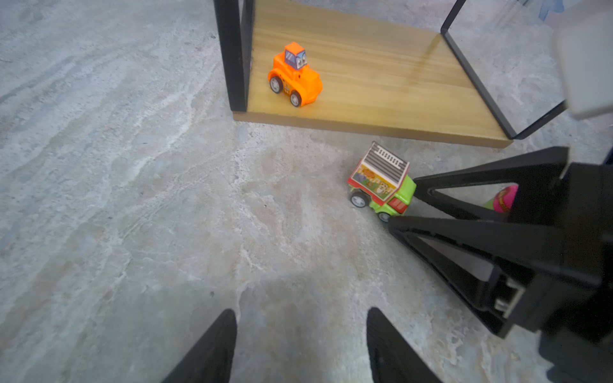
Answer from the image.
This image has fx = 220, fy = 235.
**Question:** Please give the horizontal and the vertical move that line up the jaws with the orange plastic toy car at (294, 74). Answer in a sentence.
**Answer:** Move 0.004 meters left and 0.092 meters up.

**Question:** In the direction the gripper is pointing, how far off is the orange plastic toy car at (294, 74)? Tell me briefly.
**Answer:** Something like 0.141 meters.

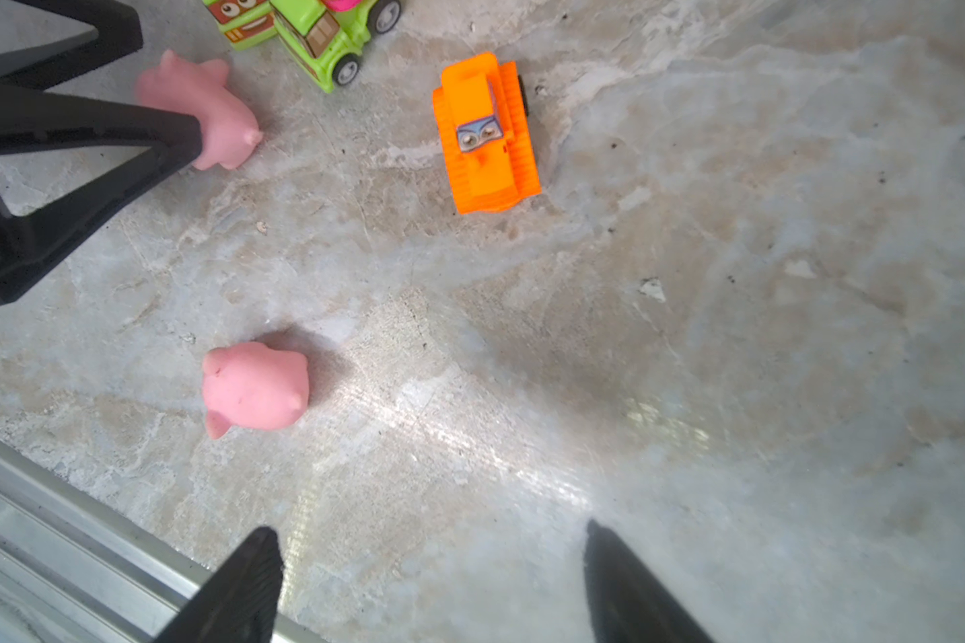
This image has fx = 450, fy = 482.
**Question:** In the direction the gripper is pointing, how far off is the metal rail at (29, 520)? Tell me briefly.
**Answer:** Something like 0.106 meters.

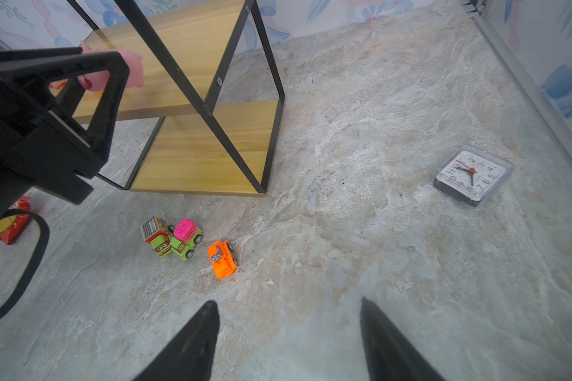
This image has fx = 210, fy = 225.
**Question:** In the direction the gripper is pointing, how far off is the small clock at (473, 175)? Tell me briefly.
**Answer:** Something like 0.171 meters.

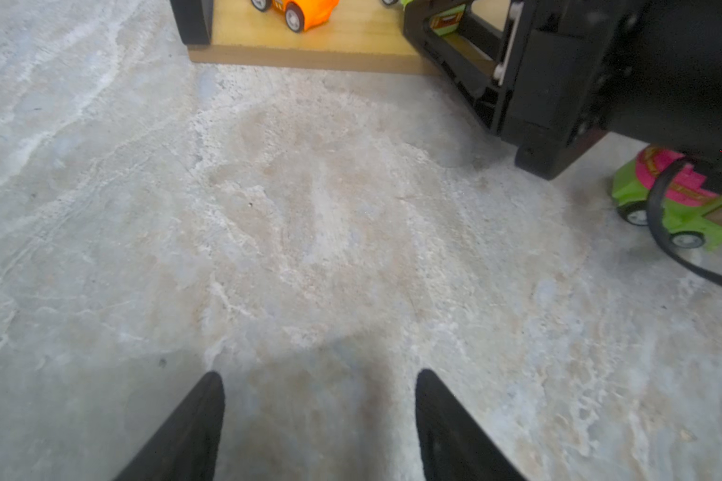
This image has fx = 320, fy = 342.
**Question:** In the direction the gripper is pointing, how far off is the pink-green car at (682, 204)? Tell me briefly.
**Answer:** Something like 0.061 meters.

